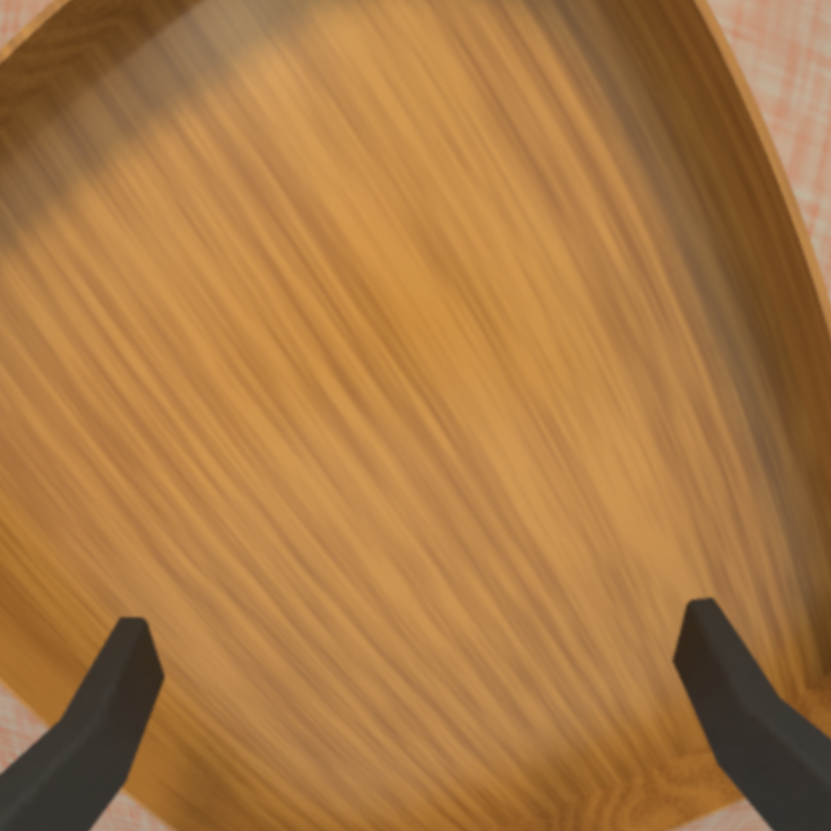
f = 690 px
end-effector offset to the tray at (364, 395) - left 1.2 centimetres, up 2.6 centimetres, forward 6.2 centimetres
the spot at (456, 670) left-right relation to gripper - right
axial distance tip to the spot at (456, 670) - 6.2 centimetres
